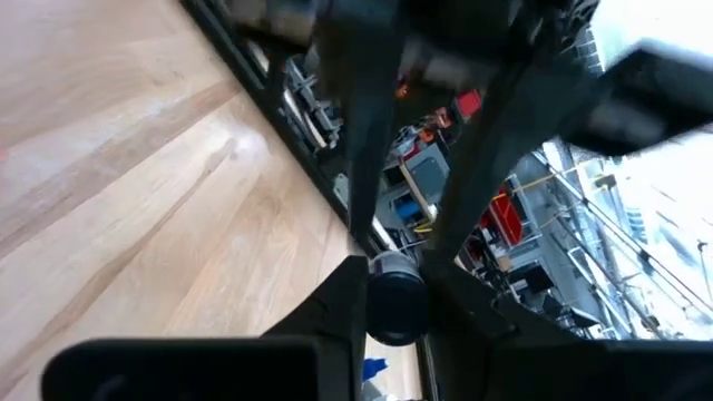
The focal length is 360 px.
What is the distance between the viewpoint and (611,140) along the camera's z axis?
150mm

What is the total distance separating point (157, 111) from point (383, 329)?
337 mm

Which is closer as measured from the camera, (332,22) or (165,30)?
(332,22)

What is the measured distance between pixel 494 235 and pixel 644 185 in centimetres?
175.4

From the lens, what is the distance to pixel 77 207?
22.9 cm

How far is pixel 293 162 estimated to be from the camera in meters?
0.566

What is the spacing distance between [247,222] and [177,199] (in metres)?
0.088

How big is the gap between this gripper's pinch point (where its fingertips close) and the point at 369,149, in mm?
38

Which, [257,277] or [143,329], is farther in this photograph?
[257,277]

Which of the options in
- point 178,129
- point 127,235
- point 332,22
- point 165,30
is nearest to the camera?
point 332,22

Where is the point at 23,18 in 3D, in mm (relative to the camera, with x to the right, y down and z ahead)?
(-240, -132, 258)

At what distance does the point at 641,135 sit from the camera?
0.451 feet

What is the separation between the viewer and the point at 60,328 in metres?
0.191

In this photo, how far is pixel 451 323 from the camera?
0.245 ft

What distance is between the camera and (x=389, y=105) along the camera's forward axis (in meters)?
0.118

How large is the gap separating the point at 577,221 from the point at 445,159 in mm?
3283

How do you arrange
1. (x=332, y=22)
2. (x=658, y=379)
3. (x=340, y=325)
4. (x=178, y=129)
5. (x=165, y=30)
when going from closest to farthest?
(x=658, y=379) → (x=340, y=325) → (x=332, y=22) → (x=178, y=129) → (x=165, y=30)

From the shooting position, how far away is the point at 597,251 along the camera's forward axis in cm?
447.6

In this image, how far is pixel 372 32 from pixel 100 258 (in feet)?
0.730

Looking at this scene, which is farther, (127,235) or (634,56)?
(127,235)

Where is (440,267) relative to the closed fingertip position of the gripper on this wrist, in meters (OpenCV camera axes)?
(0.010, -0.002, -0.020)

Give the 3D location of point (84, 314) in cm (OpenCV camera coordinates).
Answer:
(-15.7, 6.4, 20.4)

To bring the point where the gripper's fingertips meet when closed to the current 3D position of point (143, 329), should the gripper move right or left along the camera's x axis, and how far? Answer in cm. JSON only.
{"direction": "left", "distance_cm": 14.9}

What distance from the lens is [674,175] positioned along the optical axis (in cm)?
367.5

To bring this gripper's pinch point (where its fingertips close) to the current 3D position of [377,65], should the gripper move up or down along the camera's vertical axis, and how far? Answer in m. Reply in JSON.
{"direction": "up", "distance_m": 0.062}

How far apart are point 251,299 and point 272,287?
37mm

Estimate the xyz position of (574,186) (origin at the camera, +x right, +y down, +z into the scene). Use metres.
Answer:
(2.727, -0.202, 4.535)
